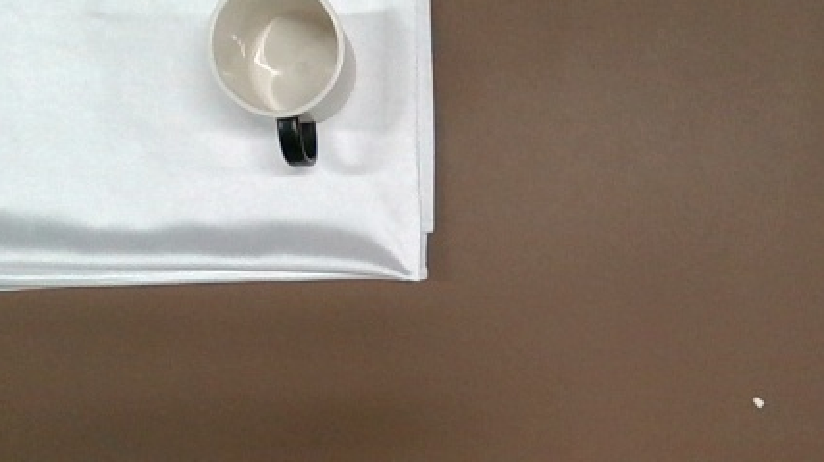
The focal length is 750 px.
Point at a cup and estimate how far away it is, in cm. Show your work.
Pixel: (280, 47)
Endpoints: (239, 104), (337, 18)
Apparent span = √((337 − 239)² + (104 − 18)²) = 130 px
Physical span ≈ 10.5 cm
Depth = focal length × physical span ÷ apparent span = 750 × 10.5 ÷ 130 = 60.6 cm
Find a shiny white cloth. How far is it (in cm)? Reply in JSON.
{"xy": [60, 143], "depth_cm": 59.1}
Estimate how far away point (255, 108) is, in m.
0.542
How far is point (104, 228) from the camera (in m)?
0.594
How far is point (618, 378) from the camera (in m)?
0.629
